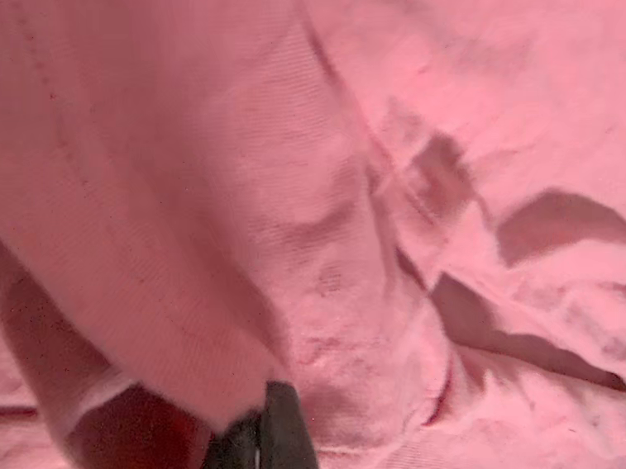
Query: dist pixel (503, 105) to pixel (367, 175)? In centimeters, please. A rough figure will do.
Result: ~5 centimeters.
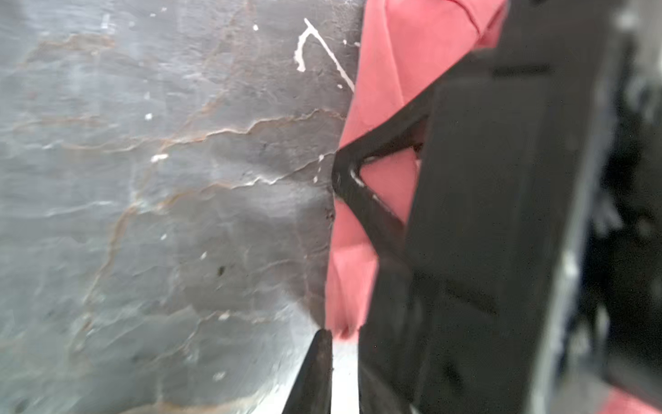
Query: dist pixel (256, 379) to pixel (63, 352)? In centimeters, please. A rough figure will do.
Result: ~6 centimeters.
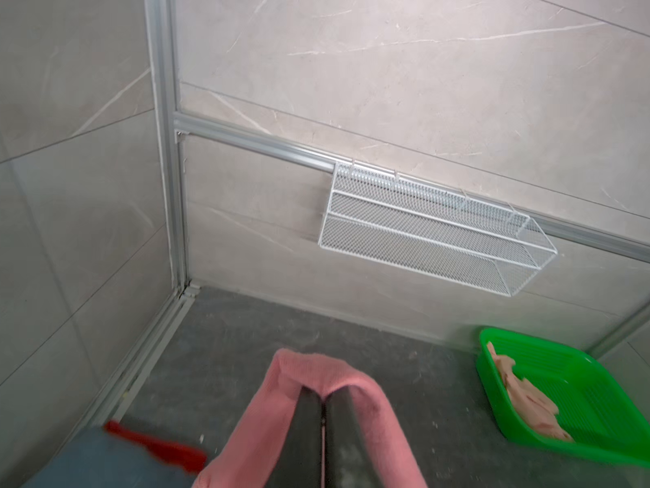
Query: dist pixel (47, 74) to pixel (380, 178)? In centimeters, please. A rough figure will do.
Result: ~52 centimeters.
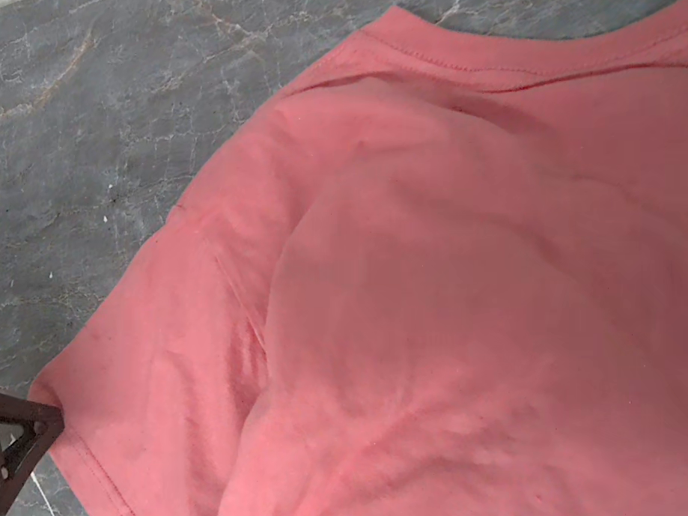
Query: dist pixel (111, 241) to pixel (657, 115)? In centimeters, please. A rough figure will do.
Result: ~30 centimeters.
